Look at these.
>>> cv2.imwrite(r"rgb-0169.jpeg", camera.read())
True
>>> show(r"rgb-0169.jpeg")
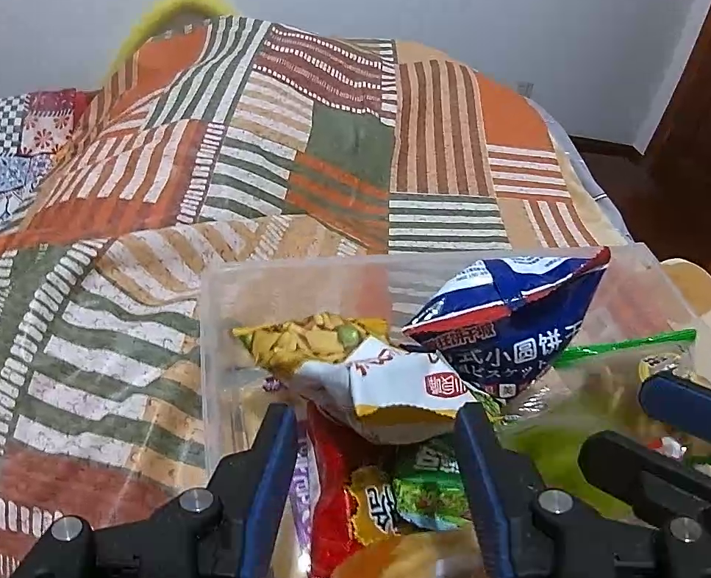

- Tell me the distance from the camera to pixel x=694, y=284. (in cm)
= 32
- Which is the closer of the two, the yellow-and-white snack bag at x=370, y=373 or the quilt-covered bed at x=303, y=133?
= yellow-and-white snack bag
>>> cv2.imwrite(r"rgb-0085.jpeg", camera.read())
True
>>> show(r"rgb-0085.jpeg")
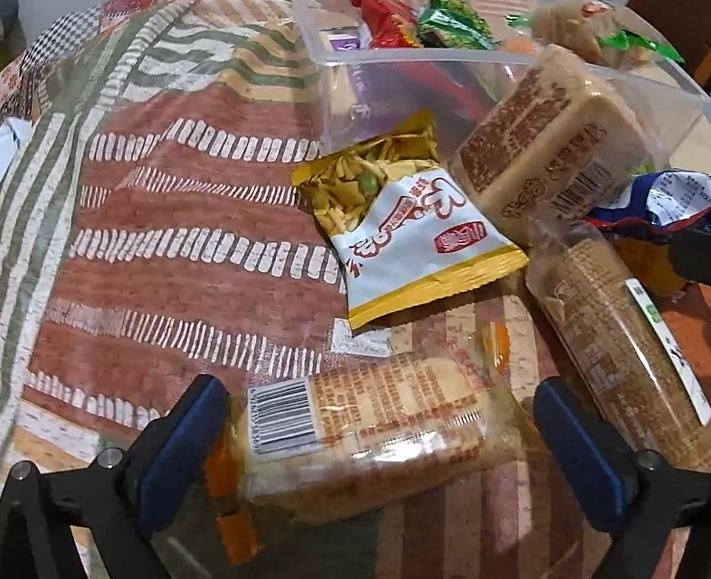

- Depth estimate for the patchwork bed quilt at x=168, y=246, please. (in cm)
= 15
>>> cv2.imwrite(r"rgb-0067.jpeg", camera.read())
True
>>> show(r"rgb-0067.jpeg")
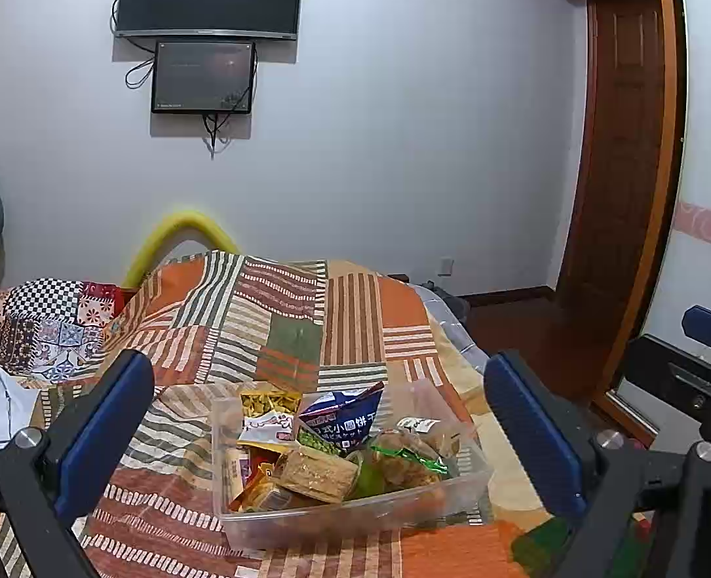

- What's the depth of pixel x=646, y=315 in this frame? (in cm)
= 117
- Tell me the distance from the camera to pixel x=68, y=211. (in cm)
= 133
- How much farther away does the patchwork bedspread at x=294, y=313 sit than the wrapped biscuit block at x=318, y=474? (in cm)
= 52
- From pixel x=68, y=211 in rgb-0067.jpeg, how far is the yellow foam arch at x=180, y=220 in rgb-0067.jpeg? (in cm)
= 50
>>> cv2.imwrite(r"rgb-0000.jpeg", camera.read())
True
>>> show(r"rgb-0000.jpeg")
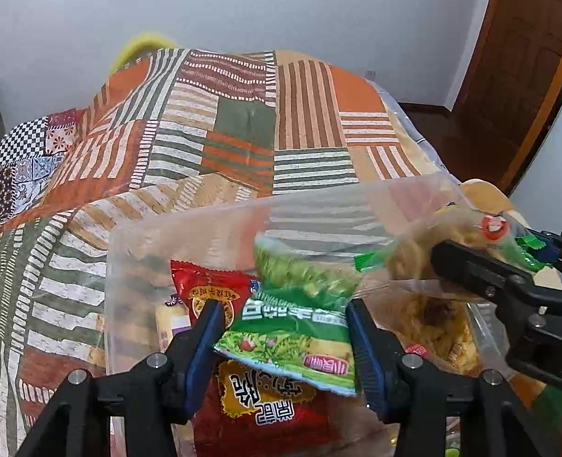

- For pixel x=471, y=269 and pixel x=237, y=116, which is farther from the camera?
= pixel x=237, y=116
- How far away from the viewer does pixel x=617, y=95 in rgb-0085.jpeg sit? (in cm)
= 9
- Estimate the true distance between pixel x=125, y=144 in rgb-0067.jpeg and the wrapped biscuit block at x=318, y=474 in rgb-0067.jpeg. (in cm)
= 151
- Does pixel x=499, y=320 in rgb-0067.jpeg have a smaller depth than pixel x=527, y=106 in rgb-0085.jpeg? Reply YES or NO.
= NO.
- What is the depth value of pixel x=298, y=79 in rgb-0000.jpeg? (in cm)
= 53
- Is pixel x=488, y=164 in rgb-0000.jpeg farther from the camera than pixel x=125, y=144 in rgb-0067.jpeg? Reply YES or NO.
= YES.
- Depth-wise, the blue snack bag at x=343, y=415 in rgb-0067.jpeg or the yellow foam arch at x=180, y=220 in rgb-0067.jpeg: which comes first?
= blue snack bag
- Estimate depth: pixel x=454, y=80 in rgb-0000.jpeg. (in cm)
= 169
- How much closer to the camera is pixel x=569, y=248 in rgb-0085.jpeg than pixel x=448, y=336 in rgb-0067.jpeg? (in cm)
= 72
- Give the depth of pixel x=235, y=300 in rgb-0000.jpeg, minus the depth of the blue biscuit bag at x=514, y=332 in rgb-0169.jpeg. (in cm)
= -3
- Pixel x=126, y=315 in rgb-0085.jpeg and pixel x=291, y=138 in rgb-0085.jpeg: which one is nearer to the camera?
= pixel x=126, y=315 in rgb-0085.jpeg
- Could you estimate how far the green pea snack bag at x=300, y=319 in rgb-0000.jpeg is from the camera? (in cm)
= 11
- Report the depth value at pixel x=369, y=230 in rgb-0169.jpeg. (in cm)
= 45
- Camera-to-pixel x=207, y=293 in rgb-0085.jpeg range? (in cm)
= 13
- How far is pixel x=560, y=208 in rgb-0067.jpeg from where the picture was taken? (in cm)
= 222
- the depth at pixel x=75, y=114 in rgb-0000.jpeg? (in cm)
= 61
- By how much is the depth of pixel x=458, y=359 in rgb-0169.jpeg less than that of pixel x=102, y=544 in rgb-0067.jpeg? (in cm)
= 9
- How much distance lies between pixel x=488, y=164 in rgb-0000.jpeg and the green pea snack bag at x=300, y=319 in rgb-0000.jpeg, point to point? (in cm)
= 213
